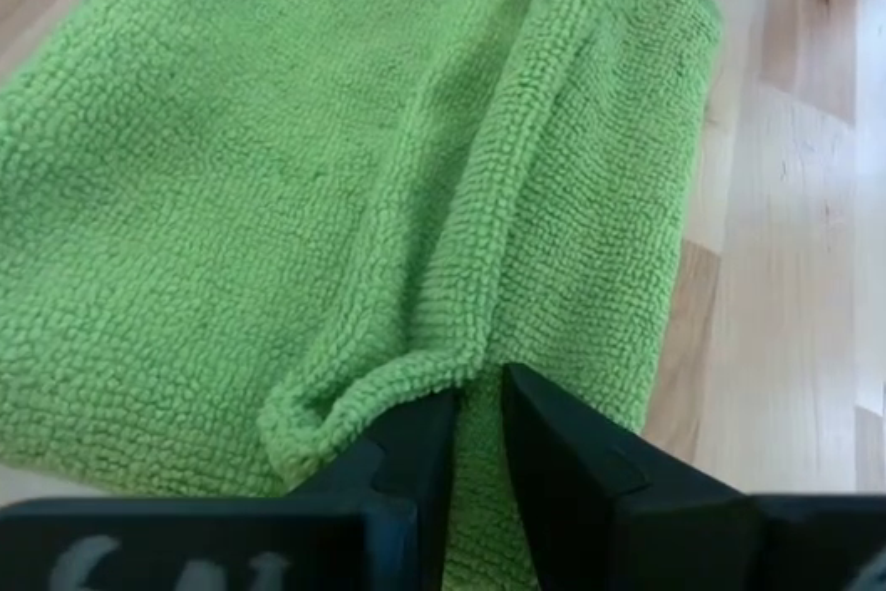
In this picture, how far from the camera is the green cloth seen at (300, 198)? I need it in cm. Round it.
12
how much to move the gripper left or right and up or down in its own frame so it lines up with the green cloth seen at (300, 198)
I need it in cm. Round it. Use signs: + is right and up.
[-4, 3]
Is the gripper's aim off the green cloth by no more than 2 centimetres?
No.
